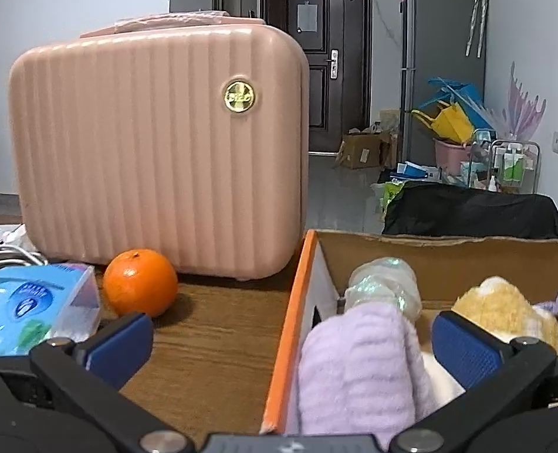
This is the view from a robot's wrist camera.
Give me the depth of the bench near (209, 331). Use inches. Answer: It's about 13.5in away.
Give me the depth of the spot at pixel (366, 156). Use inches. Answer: It's about 161.2in away.
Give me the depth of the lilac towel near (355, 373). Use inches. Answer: It's about 7.1in away.
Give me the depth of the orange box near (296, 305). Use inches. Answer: It's about 9.6in away.
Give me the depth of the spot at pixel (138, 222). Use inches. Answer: It's about 15.6in away.
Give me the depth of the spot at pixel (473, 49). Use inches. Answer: It's about 99.2in away.
